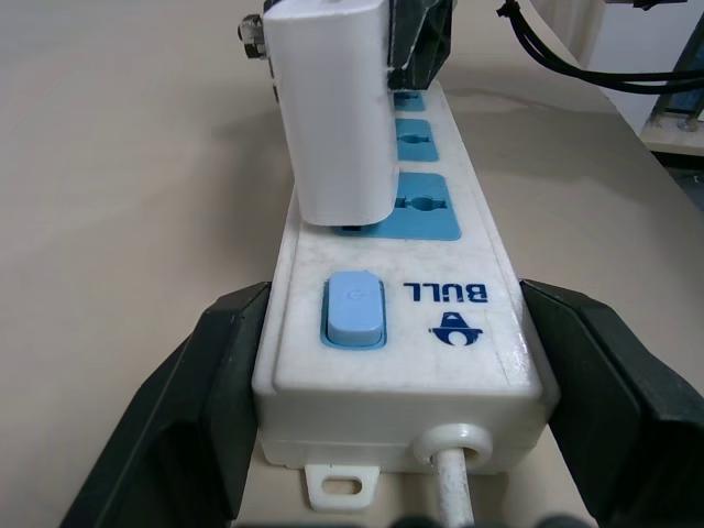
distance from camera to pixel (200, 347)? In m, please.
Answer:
0.069 meters
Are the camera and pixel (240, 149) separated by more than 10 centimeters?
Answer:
yes
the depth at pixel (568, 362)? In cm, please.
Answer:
7.6 centimeters
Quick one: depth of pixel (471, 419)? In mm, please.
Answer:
81 millimeters
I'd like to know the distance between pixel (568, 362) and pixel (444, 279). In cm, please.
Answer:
3.0 centimeters
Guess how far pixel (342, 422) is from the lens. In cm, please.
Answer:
8.3 centimeters
